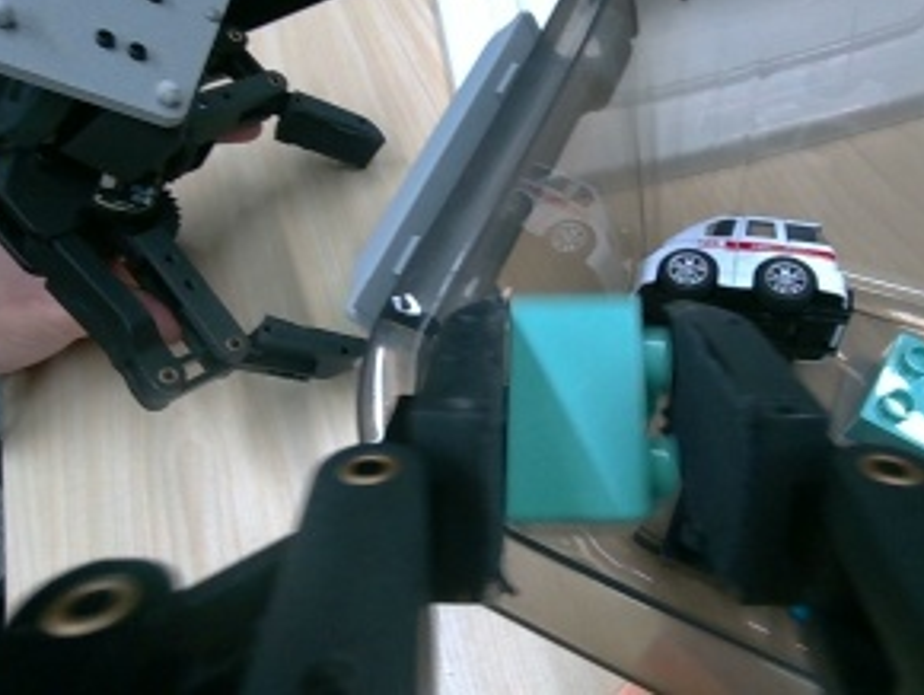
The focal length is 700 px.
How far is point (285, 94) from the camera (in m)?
0.27
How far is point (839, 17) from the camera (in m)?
0.29
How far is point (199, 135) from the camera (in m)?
0.24
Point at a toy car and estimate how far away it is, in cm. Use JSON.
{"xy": [740, 263], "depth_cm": 20.4}
